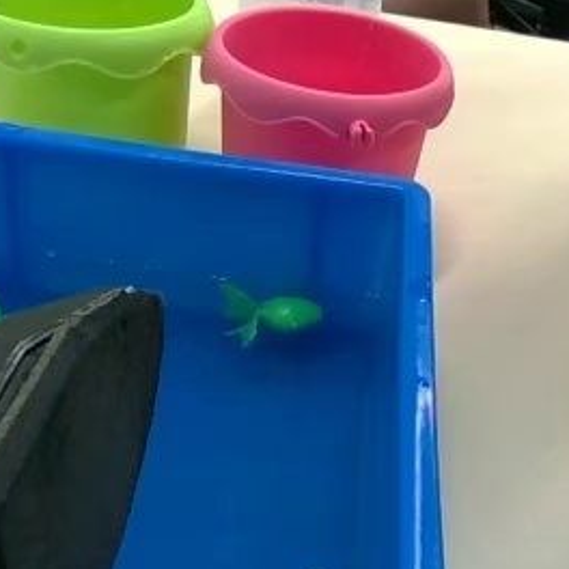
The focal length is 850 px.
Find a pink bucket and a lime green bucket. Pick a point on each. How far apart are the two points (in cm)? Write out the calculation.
Pink bucket: at (317, 67), depth ≈ 46.2 cm
Lime green bucket: at (82, 39), depth ≈ 37.4 cm
Offset in the image plane ≈ 9.4 cm
Depth offset = 46.2 - 37.4 = 8.8 cm
Total distance = √(offset in the image plane² + depth offset²) = √(9.4² + 8.8²) = 12.9 cm
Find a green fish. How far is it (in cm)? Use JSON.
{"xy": [283, 313], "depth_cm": 33.3}
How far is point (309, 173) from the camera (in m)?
0.33
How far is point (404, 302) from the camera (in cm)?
27.1
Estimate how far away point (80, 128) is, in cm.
39.5
